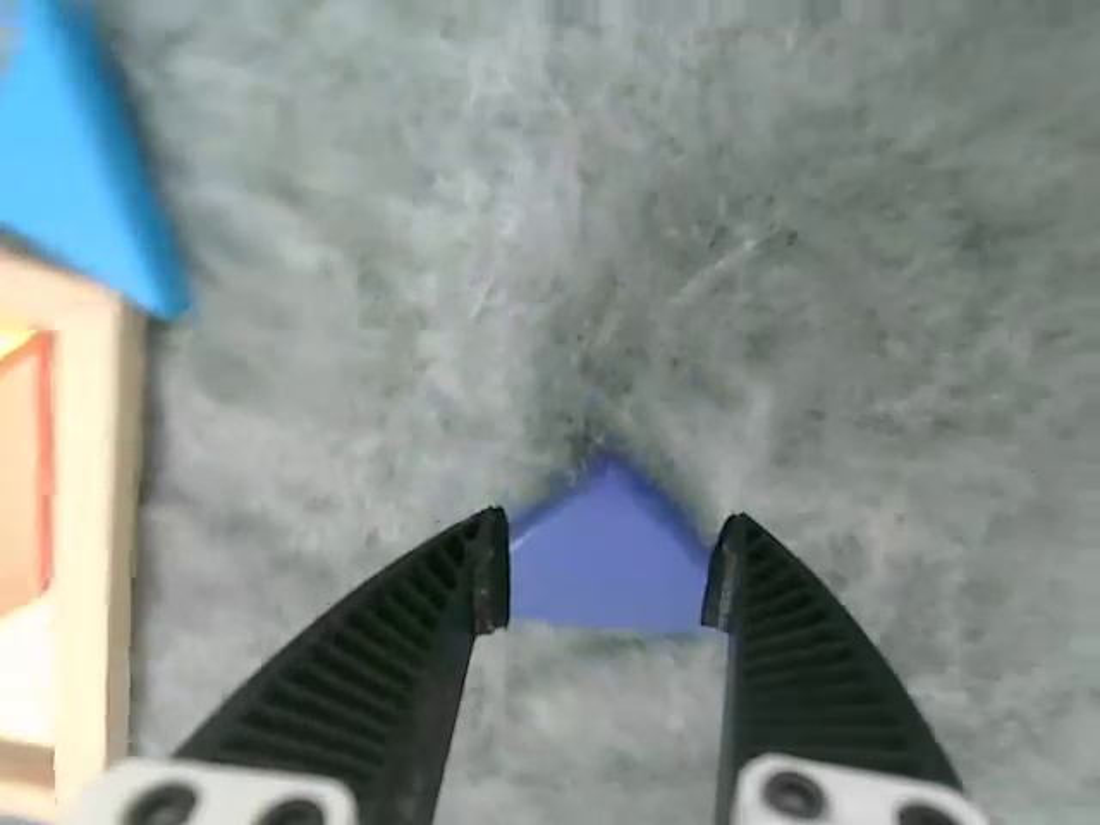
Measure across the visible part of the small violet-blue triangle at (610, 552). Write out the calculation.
Real span ~ 3.2 cm
Opposite edges: (605, 630), (617, 458)
Span in the image = sqrt((617 - 605)**2 + (630 - 458)**2) = 172 px
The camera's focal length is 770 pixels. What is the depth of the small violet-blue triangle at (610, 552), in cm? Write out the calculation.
Depth = focal length * real span / span in the image = 770 * 3.2 / 172 = 14.3 cm
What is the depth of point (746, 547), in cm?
11.6
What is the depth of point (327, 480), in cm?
14.1
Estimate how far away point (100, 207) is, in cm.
11.3
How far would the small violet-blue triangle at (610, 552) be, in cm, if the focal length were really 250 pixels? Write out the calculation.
Depth = focal length * real span / span in the image = 250 * 3.2 / 172 = 4.7 cm
